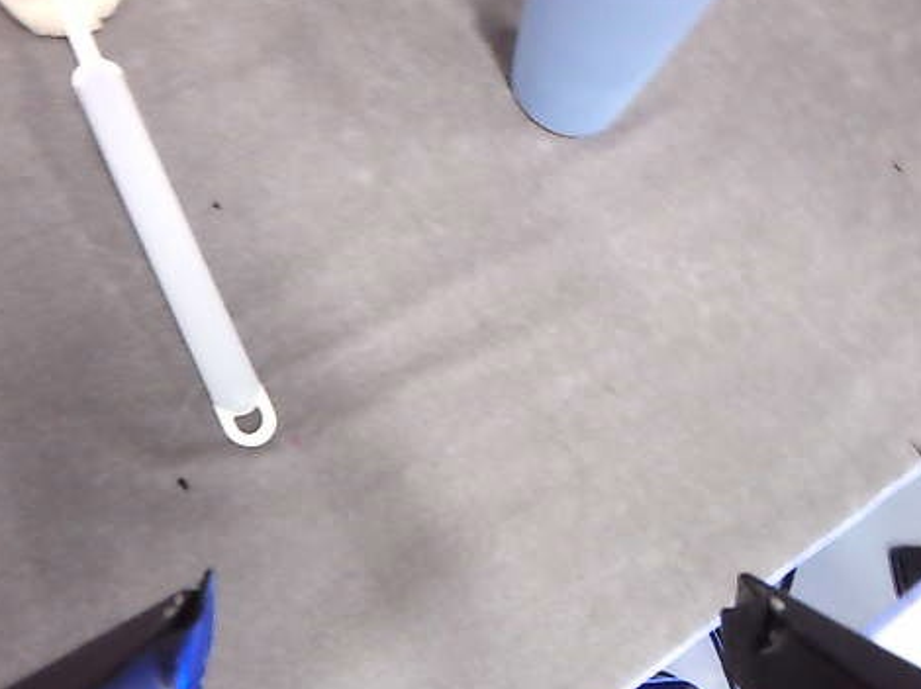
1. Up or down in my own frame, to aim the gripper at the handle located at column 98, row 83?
up
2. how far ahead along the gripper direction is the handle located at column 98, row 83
about 26.1 cm
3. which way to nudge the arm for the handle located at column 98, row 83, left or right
left
